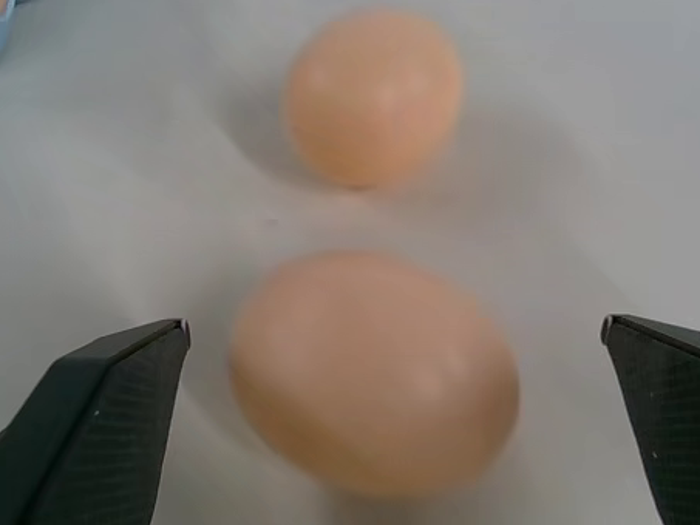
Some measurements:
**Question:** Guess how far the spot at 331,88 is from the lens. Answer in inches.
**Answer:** 5.5 inches

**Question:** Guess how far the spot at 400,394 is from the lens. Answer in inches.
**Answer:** 3.8 inches

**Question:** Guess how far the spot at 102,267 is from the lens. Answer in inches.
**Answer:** 6.1 inches

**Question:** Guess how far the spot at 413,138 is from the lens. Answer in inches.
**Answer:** 5.6 inches

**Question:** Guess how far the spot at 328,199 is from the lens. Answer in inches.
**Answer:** 6.3 inches

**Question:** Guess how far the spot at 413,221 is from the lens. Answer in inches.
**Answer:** 6.1 inches

